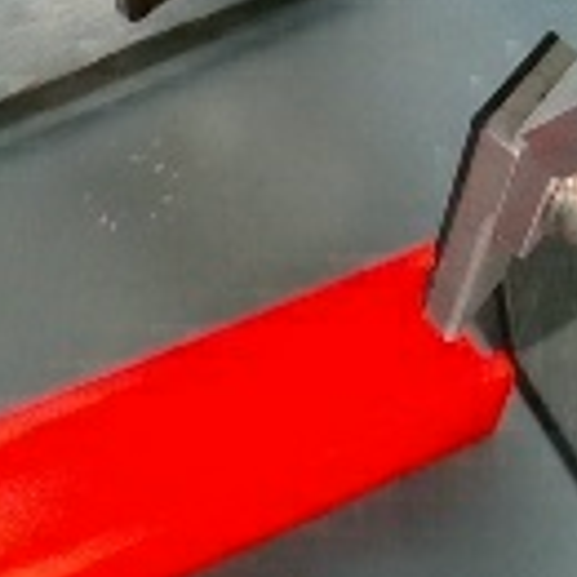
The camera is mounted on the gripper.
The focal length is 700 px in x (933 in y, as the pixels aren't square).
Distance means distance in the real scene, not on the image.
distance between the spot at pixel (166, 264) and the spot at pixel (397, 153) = 8.8 centimetres
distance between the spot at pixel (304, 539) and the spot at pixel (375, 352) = 4.2 centimetres
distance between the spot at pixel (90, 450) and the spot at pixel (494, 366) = 10.4 centimetres
